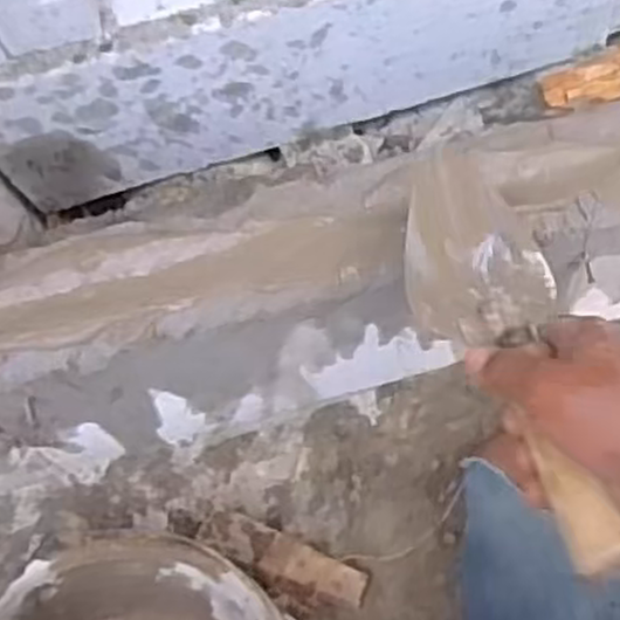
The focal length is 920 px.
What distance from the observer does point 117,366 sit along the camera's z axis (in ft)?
2.153

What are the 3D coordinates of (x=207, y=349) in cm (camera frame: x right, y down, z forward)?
(-6.9, 2.6, 66.3)

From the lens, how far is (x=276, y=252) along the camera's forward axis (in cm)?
64.2

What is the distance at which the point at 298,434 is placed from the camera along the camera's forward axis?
0.830 meters

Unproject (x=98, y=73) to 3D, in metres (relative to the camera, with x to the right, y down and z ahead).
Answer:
(-0.172, -0.198, 0.787)

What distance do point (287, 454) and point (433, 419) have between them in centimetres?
13.3

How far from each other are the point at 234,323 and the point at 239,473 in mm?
235

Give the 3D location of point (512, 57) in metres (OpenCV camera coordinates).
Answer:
(0.208, -0.261, 0.912)

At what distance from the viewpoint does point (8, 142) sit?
84.3 cm

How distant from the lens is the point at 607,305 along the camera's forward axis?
0.765 metres

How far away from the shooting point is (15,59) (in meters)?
0.778

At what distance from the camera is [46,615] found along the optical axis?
2.433 ft

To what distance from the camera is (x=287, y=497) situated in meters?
0.836

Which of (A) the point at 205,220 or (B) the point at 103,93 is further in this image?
(B) the point at 103,93

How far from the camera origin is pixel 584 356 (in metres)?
0.408

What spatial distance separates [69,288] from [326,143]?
0.369m

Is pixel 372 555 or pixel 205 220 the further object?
pixel 372 555

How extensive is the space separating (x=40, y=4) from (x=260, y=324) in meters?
0.311

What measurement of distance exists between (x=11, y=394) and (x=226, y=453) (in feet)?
0.748

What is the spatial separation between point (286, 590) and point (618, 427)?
46.5cm
